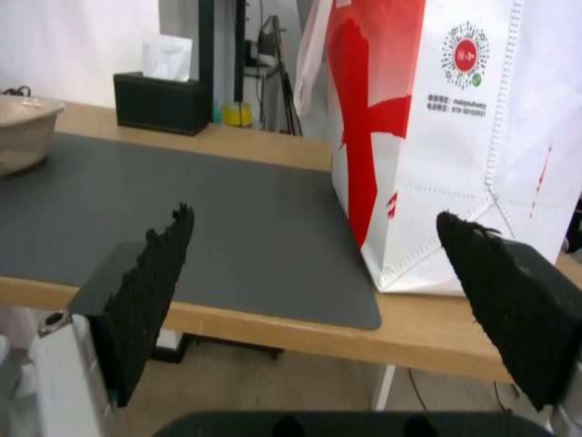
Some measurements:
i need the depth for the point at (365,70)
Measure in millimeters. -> Somewhere near 320 mm.
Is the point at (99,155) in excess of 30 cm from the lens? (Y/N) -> Y.
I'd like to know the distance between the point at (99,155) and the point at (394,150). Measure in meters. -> About 0.551 m.
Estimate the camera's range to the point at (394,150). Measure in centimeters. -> That's 30.6 cm.
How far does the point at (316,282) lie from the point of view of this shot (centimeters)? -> I'd estimate 35.1 cm.
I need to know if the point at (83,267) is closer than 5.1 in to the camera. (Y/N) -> N.
